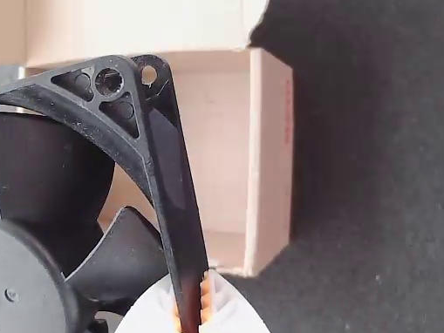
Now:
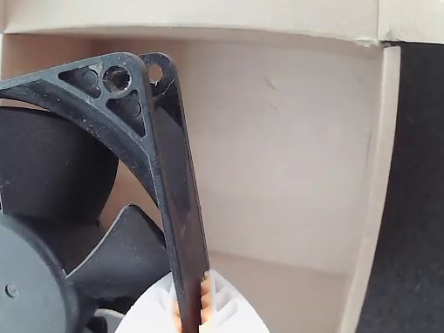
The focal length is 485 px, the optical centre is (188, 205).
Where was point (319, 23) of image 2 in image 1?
[210, 41]
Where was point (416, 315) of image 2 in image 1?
[342, 269]
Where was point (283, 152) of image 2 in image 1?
[224, 147]
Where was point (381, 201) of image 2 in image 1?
[262, 149]
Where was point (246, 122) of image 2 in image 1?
[197, 128]
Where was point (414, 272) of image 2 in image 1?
[334, 232]
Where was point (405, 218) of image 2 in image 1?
[320, 188]
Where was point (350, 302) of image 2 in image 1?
[251, 225]
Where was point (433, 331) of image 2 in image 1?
[359, 283]
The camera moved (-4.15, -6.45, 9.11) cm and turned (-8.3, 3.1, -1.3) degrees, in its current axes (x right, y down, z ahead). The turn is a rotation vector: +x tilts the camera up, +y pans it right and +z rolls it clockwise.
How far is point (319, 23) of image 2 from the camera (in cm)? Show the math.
Match in image 1: (210, 41)
Lens distortion: too large to triangulate
Depth by eye ≈ 14.1 cm
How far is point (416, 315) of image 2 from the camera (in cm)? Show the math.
Match in image 1: (342, 269)
Lens distortion: too large to triangulate
Depth by eye ≈ 24.5 cm
